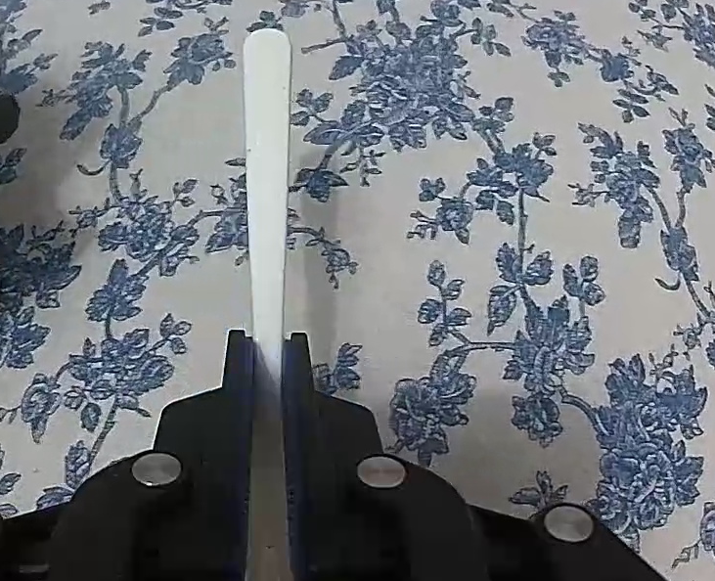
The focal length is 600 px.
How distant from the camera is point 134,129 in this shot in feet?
0.738

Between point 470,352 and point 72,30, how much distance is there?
0.769 feet

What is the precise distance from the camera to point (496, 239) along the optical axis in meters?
0.216

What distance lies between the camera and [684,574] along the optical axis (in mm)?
165

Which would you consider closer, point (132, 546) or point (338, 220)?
point (132, 546)

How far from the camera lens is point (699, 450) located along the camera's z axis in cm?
18.5

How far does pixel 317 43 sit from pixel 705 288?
199 mm

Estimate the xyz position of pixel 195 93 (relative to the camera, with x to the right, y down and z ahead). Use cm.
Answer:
(-6.7, -8.2, 23.6)

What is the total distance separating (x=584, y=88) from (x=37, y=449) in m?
0.267

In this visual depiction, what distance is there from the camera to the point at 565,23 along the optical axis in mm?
278

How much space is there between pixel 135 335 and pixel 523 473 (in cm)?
13.2

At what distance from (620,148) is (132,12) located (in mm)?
240

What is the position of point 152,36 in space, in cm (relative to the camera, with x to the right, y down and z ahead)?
(-9.4, -11.8, 25.2)

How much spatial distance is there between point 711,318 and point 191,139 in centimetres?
21.9

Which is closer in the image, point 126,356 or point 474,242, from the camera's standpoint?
point 126,356

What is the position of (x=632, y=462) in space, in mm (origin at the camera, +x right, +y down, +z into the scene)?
(93, 59, 182)

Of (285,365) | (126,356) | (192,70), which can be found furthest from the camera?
(192,70)

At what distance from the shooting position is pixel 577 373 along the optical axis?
0.640ft

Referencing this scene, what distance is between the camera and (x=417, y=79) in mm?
250

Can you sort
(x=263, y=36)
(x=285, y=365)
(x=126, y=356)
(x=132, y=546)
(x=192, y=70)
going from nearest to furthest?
(x=132, y=546) < (x=285, y=365) < (x=263, y=36) < (x=126, y=356) < (x=192, y=70)

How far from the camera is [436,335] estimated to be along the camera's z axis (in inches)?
7.76

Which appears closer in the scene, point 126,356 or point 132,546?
point 132,546

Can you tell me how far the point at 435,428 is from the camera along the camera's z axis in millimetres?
183
